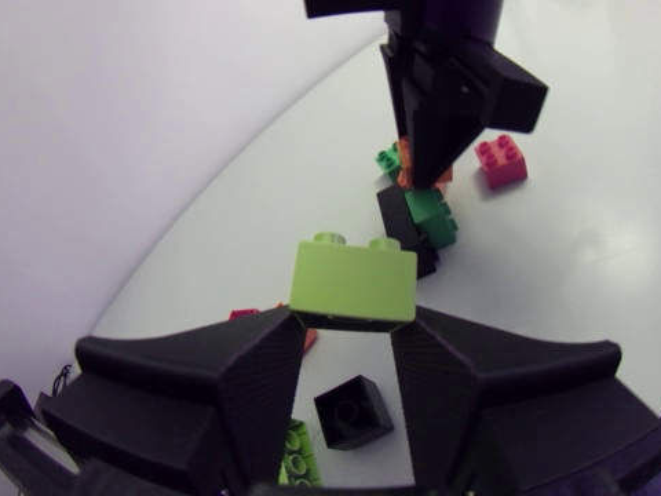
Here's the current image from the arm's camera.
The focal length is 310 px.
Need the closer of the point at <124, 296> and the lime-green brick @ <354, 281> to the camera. lime-green brick @ <354, 281>
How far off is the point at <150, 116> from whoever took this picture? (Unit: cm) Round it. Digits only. 50
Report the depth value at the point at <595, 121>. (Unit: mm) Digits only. 173
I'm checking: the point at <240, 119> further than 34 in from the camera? No
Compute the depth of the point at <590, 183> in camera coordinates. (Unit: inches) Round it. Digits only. 6
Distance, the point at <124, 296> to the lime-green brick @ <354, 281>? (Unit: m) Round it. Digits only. 0.61
